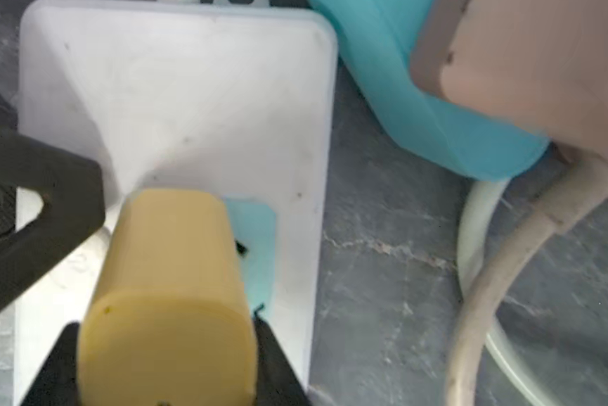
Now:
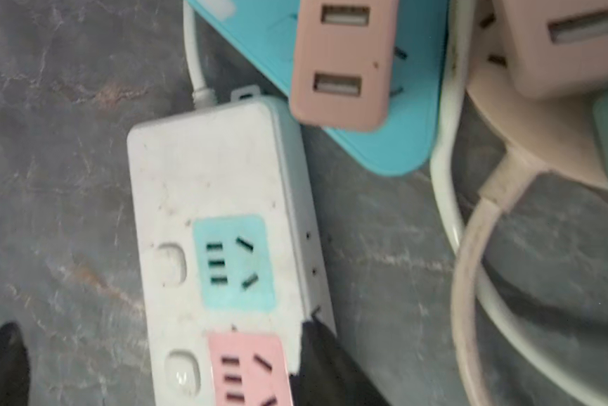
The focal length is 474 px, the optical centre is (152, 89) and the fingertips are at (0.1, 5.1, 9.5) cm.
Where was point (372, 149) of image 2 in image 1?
[473, 142]
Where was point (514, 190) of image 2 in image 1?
[584, 212]
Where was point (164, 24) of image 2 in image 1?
out of view
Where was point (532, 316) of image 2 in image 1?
[520, 325]
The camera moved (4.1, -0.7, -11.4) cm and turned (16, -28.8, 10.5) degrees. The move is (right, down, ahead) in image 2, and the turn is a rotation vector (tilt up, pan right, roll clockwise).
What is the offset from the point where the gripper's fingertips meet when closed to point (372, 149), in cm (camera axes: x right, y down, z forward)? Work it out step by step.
Match in image 1: (473, 142)
Lens distortion: small
Without the rotation = (473, 142) rotated by (-16, 28.8, -10.5) degrees = (1183, 241)
Disparity in x = 1183 - 372 = 811 px
Pixels from centre = 1183 - 152 = 1031 px
Depth = (focal length * move right - pixels from centre * move ahead) / disparity = (474 * 4.1 - 1031 * (-11.4)) / 811 = (1943.4 - (-11753.4)) / 811 = 13696.8 / 811 = 16.9 cm
Right of the camera ≈ 7.9 cm
Down from the camera ≈ 2.0 cm
Offset = (right, down, depth) - fingertips = (7.9, 2.0, 16.9) - (0.1, 5.1, 9.5) = (7.8, -3.1, 7.4) cm
Between the fingers? no
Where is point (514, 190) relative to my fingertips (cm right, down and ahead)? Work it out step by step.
Match in image 1: (584, 212)
Lens distortion: small
Without the rotation = (584, 212) rotated by (-16, 28.8, -10.5) degrees = (1917, 418)
Disparity in x = 1917 - 514 = 1403 px
Pixels from centre = 1917 - 152 = 1765 px
Depth = (focal length * move right - pixels from centre * move ahead) / disparity = (474 * 4.1 - 1765 * (-11.4)) / 1403 = (1943.4 - (-20121)) / 1403 = 22064.4 / 1403 = 15.7 cm
Right of the camera ≈ 12.0 cm
Down from the camera ≈ 3.1 cm
Offset = (right, down, depth) - fingertips = (12.0, 3.1, 15.7) - (0.1, 5.1, 9.5) = (11.9, -2.0, 6.2) cm
Between the fingers? no
